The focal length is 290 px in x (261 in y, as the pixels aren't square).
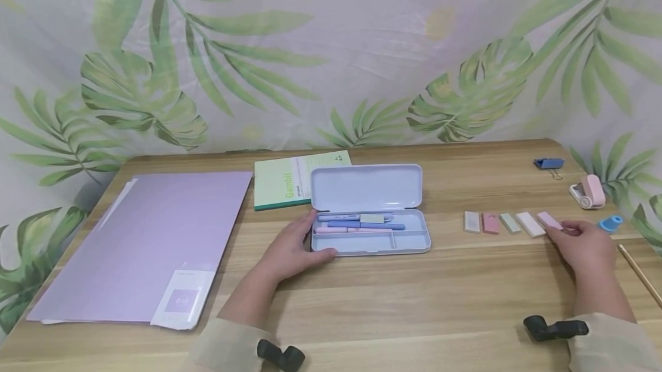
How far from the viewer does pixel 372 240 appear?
0.491 m

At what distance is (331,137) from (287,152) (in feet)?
0.351

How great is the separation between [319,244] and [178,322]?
0.229 meters

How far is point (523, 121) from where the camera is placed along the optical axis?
627mm

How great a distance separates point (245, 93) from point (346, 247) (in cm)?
35.7

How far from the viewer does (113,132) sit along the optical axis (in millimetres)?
613

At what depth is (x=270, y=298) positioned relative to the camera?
41.1 cm

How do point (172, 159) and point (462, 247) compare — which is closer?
point (462, 247)

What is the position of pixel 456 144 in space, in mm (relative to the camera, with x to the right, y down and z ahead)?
(302, -110, 681)

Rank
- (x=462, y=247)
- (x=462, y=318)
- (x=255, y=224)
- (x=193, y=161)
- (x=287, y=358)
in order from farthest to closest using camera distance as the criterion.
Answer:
(x=193, y=161) → (x=255, y=224) → (x=462, y=247) → (x=462, y=318) → (x=287, y=358)

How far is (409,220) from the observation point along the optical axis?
516 mm

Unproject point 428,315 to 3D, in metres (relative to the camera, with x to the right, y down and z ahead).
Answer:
(0.143, 0.212, 0.418)

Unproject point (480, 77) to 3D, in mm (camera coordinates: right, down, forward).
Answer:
(279, -225, 525)

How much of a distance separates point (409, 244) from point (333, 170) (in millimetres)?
196

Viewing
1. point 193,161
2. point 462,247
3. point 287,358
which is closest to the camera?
point 287,358

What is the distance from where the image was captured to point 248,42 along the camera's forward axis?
462 mm

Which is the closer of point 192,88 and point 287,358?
point 287,358

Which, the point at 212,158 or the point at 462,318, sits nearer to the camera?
the point at 462,318

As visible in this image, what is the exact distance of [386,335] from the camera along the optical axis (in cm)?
40.1

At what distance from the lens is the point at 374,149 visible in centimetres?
68.0

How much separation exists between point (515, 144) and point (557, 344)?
1.594 feet

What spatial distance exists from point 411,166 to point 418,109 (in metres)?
0.151

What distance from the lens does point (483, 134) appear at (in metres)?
0.657
